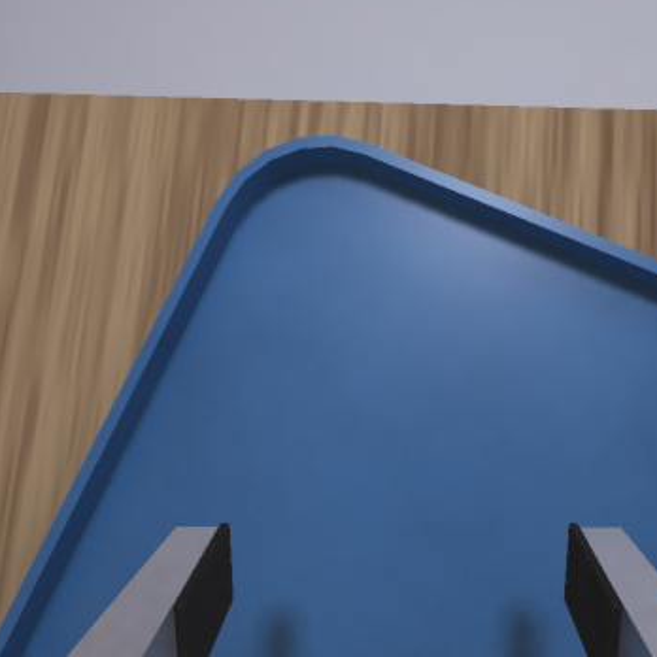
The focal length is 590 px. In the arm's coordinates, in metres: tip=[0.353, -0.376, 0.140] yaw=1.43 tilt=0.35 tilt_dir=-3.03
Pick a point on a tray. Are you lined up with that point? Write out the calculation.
Tray: pixel (418, 421)
Spot straight below the gripper: (422, 495)
Gap right in the image ≈ -0.002 m
Gap up in the image ≈ 0.020 m
Image right, in the arm's axes = (cos(yaw), sin(yaw)) = (cos(1.43), sin(1.43)) = (0.140, 0.990)
Image up, in the arm's axes = (-sin(yaw), cos(yaw)) = (-0.990, 0.140)
Move = gap right × image right + gap up × image up = -0.002 × (0.140, 0.990) + 0.020 × (-0.990, 0.140) = (-0.020, 0.001) m
Goal = tip + move = (0.353, -0.376) + (-0.020, 0.001) = (0.333, -0.375) m
Length of the move = √((-0.020)² + 0.001²) = 0.02002 m
Lined up (within 0.02 m)? 0.02002 ≥ 0.02, so no
